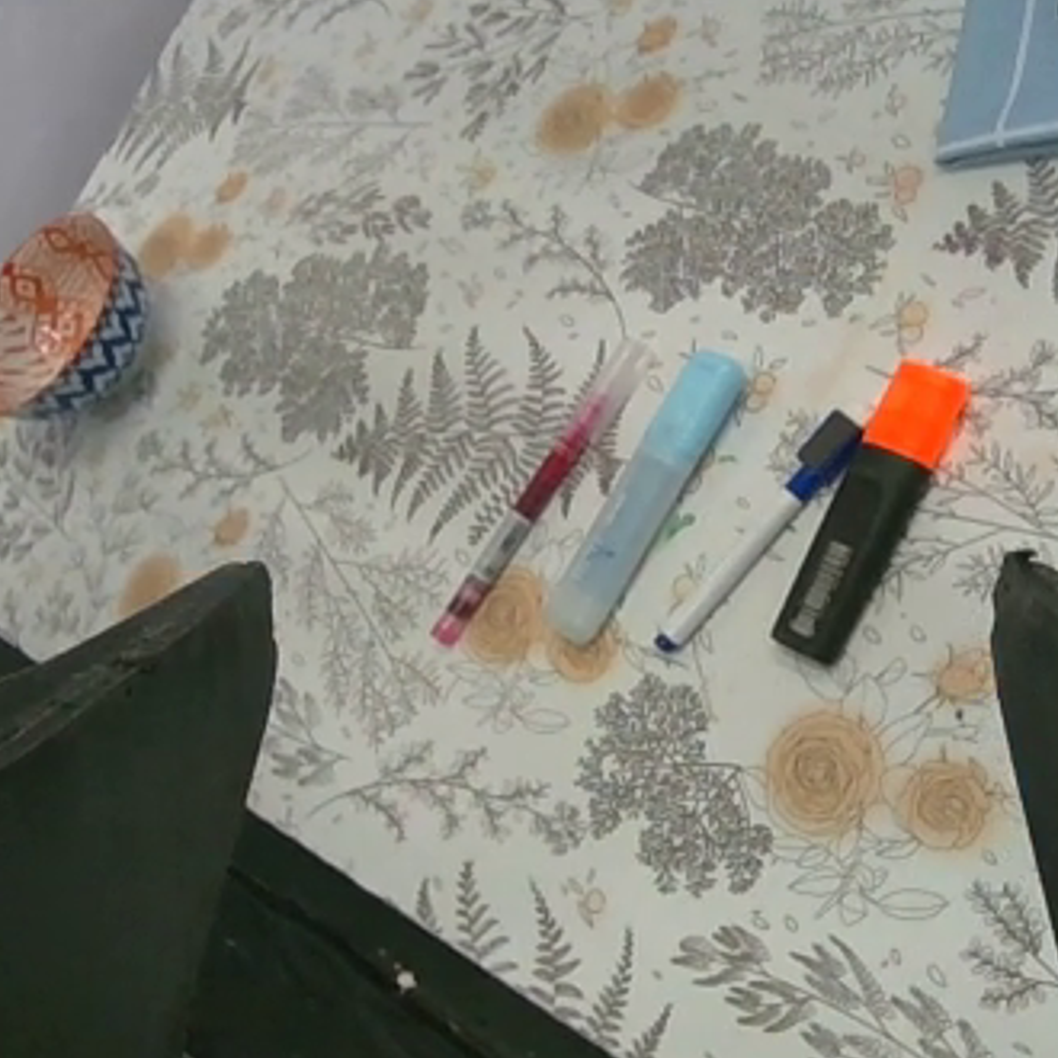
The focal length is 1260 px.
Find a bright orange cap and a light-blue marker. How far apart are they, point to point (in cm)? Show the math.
Bright orange cap: pixel (918, 415), depth: about 41.8 cm
Light-blue marker: pixel (703, 392), depth: about 46.3 cm
Offset across the image: about 7.0 cm
Depth offset = 46.3 - 41.8 = 4.5 cm
Straight-line distance = sqrt(offset across the image^2 + depth offset^2) = sqrt(7.0^2 + 4.5^2) = 8.3 cm
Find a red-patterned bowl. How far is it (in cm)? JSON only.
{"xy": [27, 319], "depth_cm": 69.4}
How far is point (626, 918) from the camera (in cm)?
41.5
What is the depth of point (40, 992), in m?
0.09
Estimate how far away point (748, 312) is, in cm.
49.0
